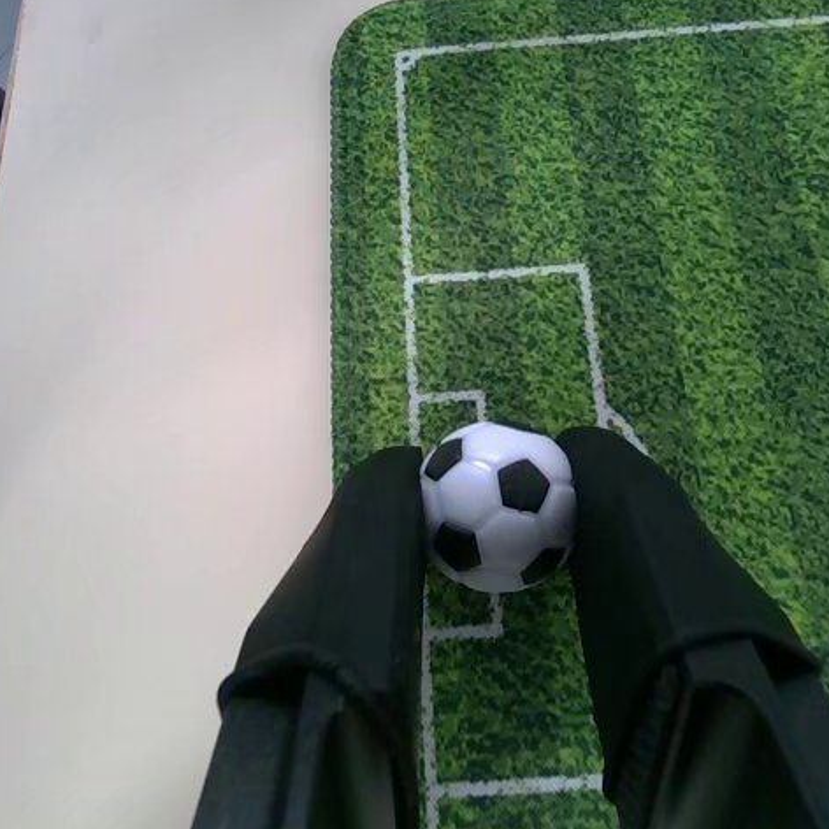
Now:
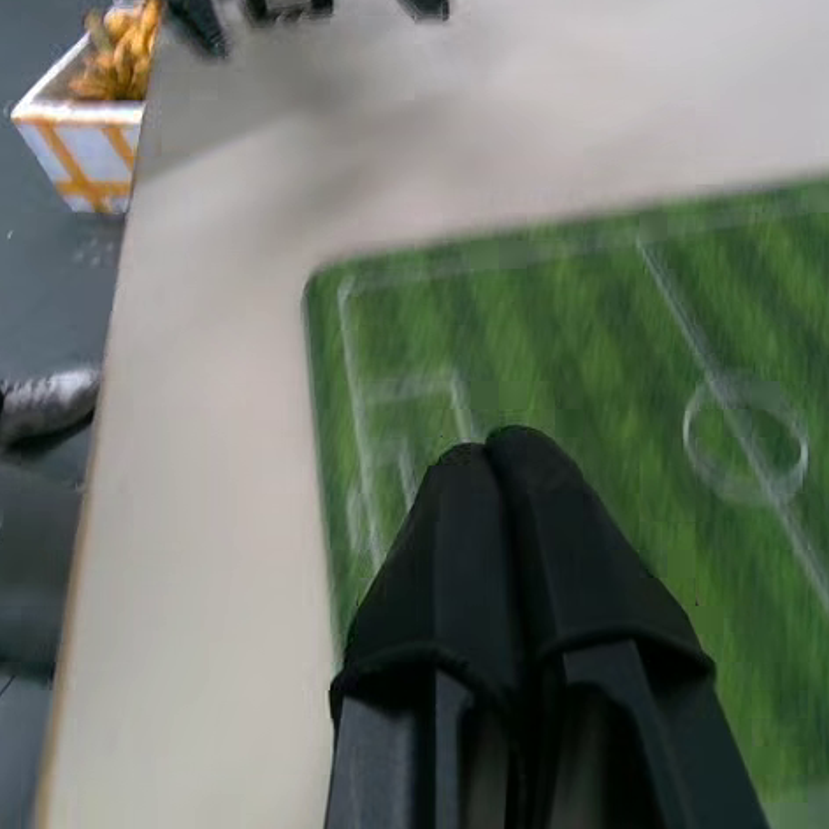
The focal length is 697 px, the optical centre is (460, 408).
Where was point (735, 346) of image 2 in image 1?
out of view
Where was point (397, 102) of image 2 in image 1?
out of view
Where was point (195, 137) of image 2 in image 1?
out of view
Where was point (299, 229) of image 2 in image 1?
out of view
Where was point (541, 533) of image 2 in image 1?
on the gripper
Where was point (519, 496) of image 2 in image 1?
on the gripper
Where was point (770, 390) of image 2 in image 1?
out of view
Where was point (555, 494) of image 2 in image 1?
on the gripper
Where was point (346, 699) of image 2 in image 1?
on the gripper
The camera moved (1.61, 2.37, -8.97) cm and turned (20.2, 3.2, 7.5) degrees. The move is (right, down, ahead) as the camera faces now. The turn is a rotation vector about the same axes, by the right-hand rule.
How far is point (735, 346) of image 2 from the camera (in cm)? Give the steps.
In image 1: out of view, so can't triangulate
Depth by eye: about 20.9 cm
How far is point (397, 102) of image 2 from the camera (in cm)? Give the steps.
In image 1: out of view, so can't triangulate
Depth by eye: about 30.5 cm
